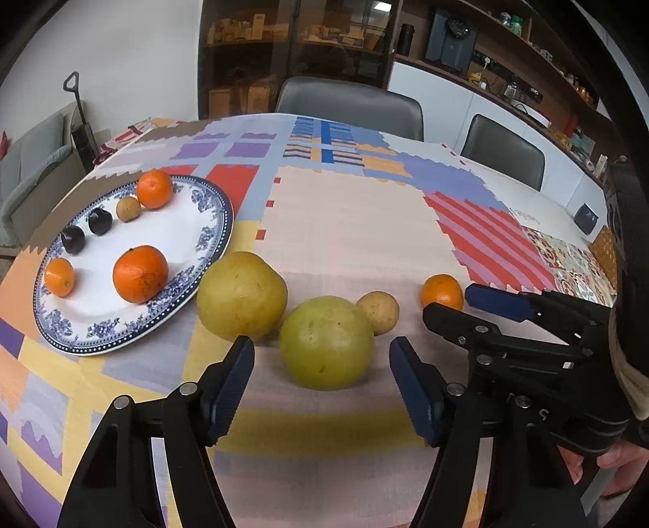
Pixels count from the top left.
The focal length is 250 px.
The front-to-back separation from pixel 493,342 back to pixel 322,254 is 10.7 cm.
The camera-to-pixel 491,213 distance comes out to 31.3 cm.
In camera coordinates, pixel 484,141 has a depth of 60.6 cm.
